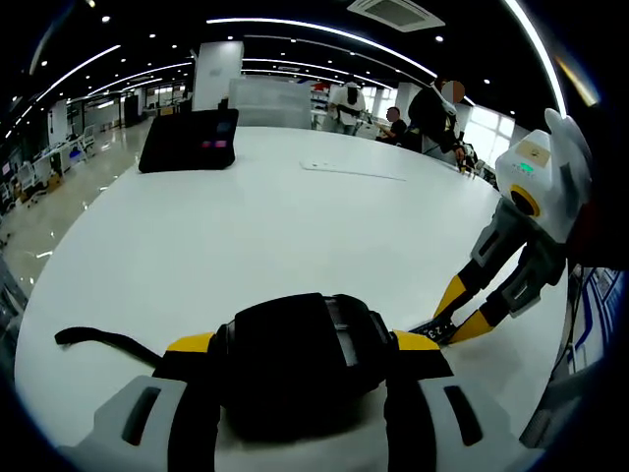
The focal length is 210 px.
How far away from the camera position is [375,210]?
34.2cm

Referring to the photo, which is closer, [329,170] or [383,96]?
[329,170]

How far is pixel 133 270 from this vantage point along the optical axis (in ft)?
0.529

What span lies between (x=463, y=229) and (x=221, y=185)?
496 millimetres

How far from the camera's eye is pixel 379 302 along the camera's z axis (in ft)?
0.622

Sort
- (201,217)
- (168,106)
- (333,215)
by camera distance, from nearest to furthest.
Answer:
(201,217) → (333,215) → (168,106)

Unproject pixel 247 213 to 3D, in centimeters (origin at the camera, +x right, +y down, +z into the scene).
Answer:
(-8.5, -3.5, 27.4)

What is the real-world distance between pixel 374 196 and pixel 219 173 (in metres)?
0.314

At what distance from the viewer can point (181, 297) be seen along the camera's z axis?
0.156 m

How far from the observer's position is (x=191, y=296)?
0.523 ft

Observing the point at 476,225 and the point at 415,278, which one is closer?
the point at 415,278

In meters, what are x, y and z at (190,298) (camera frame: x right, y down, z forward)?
(-0.106, 0.052, 0.158)

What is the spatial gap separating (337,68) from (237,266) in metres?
7.206

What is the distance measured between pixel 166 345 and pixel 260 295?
0.096 meters

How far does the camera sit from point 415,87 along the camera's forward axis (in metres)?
4.575

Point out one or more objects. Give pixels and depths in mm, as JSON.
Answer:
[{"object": "black tape measure", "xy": [295, 358], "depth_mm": 64}]

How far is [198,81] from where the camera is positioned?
353.0 centimetres

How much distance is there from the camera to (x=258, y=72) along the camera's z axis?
15.617 ft
